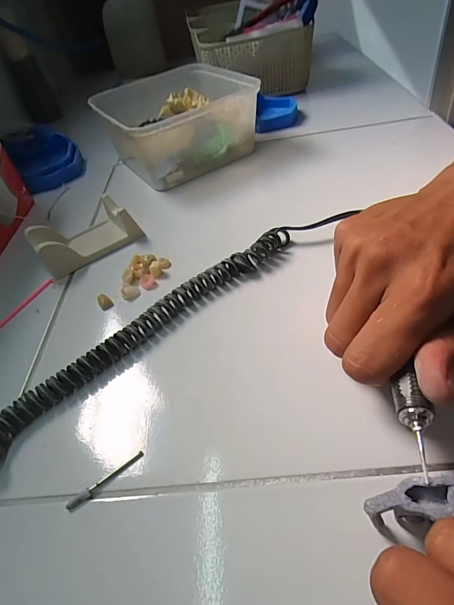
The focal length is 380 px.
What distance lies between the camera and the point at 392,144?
1.370 ft

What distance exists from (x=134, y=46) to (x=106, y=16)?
0.068 m

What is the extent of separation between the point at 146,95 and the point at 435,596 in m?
0.539

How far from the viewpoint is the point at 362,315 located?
199mm

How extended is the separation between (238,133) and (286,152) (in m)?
0.061

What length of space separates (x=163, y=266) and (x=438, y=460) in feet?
0.777

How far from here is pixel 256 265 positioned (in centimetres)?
30.4

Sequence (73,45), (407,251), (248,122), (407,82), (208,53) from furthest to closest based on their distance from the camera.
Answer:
(407,82), (73,45), (208,53), (248,122), (407,251)

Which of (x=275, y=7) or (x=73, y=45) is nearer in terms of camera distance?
(x=275, y=7)

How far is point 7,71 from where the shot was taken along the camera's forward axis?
578 mm

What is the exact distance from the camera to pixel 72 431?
23.0cm

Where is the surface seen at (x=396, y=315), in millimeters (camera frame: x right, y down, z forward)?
(81, 6, 179)

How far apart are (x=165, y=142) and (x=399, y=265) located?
313mm

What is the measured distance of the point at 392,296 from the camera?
184 mm

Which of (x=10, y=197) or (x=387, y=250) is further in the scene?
(x=10, y=197)

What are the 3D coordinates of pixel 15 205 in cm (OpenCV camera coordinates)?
(-22.3, -10.2, 39.6)

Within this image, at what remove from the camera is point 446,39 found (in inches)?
58.17

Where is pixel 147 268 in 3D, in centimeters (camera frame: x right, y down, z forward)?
(-6.7, -2.8, 31.4)

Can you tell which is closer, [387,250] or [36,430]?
[387,250]

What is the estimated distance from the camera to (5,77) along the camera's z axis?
58.4cm

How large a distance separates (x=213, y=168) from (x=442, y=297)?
0.318 meters

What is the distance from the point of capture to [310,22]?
1.651 feet

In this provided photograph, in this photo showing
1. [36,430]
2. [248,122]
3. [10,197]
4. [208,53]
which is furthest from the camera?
[208,53]
